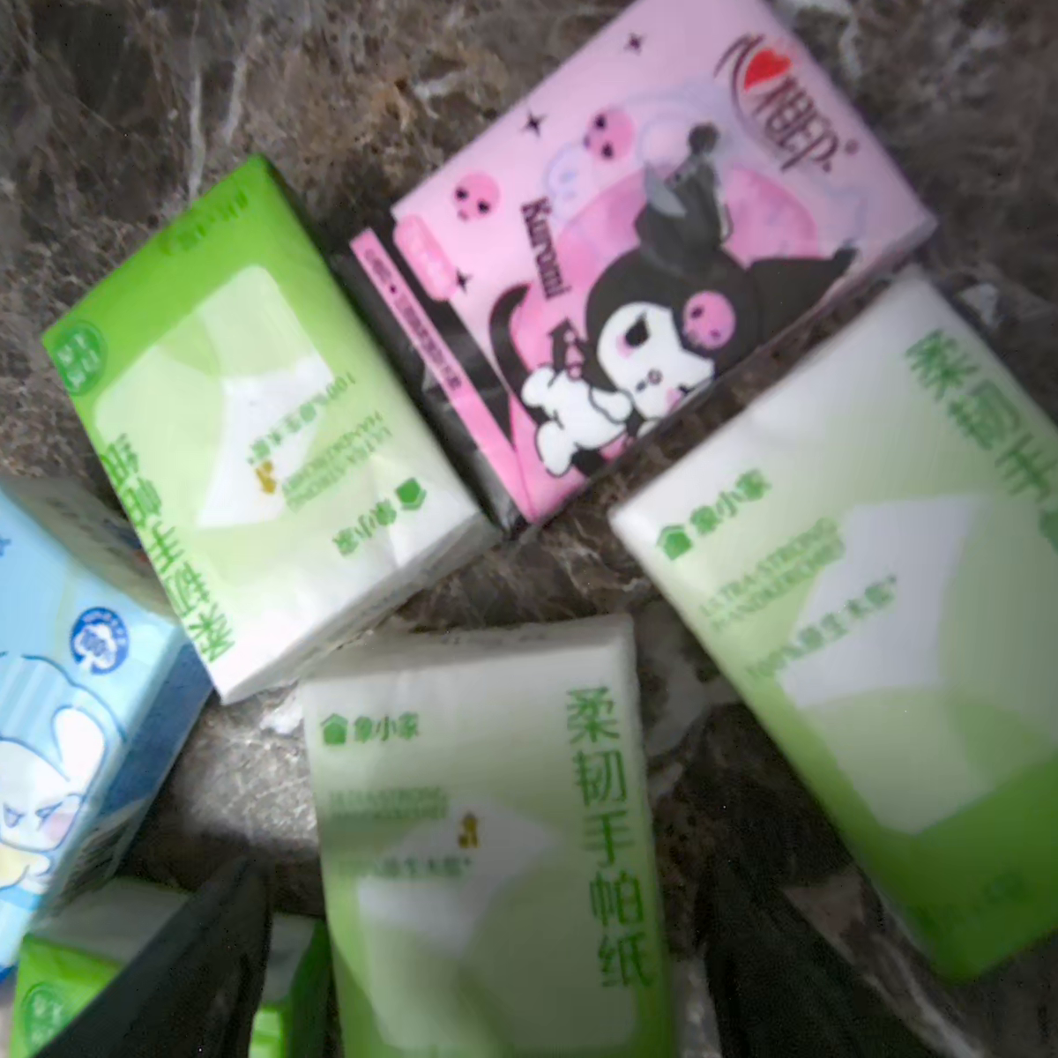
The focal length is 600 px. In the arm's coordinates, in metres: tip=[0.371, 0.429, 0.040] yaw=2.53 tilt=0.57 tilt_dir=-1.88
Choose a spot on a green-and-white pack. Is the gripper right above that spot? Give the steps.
Green-and-white pack: at (482, 807)
Spot straight below the gripper: (482, 882)
Gap right in the image: about 0.002 m
Gap up in the image: about 0.013 m
Image right, in the arm's axes = (cos(yaw), sin(yaw)) = (cos(2.53), sin(2.53)) = (-0.819, 0.574)
Image up, in the arm's axes = (-sin(yaw), cos(yaw)) = (-0.574, -0.819)
Move = gap right * image right + gap up * image up = 0.002 * (-0.819, 0.574) + 0.013 * (-0.574, -0.819) = (-0.009, -0.009) m
Goal = tip + move = (0.371, 0.429) + (-0.009, -0.009) = (0.362, 0.420) m
Distance to move = sqrt((-0.009)^2 + (-0.009)^2) = 0.013 m
Lined up (within 0.02 m)? 0.013 < 0.02, so yes
